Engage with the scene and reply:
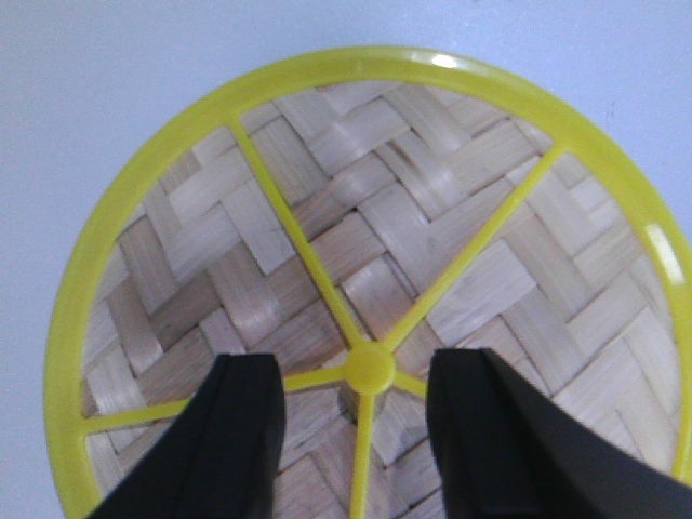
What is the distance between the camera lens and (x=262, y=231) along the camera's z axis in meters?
0.158

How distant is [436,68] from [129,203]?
107 millimetres

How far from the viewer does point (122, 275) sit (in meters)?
0.162

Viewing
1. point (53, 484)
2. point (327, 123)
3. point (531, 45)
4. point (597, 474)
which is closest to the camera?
point (597, 474)

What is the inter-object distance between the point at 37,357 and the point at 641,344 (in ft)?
1.002

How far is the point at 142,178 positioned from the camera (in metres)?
0.170

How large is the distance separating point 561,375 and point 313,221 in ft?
0.270

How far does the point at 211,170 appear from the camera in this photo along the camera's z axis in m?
0.167

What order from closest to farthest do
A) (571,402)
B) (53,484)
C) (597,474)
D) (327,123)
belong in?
(597,474), (571,402), (327,123), (53,484)

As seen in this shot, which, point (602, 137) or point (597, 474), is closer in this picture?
point (597, 474)

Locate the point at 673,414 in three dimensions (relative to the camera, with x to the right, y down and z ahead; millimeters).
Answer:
(94, 47, 152)

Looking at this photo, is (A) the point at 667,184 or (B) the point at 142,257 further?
(A) the point at 667,184

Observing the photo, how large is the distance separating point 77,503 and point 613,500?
0.139 metres

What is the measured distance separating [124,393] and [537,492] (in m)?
0.118

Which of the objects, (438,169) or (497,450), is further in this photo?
(438,169)

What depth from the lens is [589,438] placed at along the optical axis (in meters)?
0.077

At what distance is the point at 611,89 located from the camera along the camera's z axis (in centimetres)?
31.9

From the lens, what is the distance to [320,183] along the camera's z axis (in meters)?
0.162

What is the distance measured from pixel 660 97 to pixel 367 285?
0.265 m

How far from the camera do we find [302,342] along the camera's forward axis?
148 mm

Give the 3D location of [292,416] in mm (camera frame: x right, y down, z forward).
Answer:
(-14, 46, 145)

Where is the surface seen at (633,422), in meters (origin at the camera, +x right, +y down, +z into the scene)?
(0.081, 0.049, 0.149)

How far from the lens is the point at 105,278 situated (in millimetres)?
163
